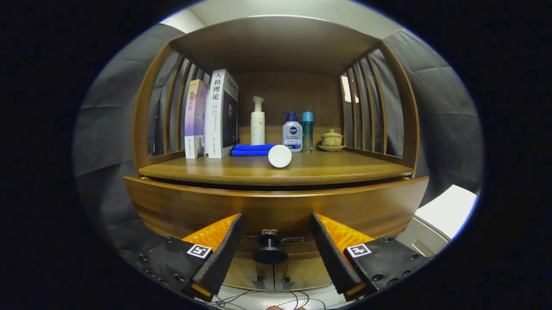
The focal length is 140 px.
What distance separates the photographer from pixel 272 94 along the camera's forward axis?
0.464 m

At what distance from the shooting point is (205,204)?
140 millimetres

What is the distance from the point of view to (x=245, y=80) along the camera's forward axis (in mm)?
451

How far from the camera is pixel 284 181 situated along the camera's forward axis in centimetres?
16.2

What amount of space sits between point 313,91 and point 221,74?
33.9 cm

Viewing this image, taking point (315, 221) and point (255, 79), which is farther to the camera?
point (255, 79)

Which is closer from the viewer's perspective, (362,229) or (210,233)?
(210,233)

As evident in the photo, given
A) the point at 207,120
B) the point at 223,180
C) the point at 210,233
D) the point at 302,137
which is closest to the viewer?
the point at 210,233

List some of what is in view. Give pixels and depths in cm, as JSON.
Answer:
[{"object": "drawer", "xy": [276, 206], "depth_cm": 14.1}, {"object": "worktop", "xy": [276, 170], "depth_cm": 19.7}]

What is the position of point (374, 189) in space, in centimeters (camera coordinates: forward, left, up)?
(14.0, -11.5, -4.0)

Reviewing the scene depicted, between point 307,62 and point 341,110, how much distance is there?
242 mm

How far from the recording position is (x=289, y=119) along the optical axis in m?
0.379

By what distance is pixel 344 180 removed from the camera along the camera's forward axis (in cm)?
16.2

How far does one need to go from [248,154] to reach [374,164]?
0.279m

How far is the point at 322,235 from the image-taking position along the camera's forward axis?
0.335 feet

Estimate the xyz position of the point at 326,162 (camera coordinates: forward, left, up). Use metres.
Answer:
(0.247, -0.087, -0.004)

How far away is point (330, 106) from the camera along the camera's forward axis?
18.51 inches

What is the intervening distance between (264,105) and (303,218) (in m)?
0.453
